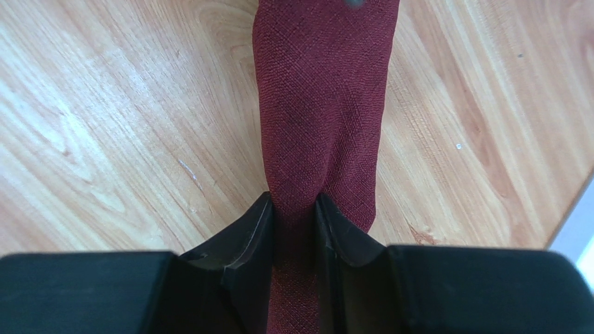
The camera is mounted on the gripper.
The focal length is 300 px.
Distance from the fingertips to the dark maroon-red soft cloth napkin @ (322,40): 3.0 inches.
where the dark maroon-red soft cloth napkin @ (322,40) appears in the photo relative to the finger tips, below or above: Above.
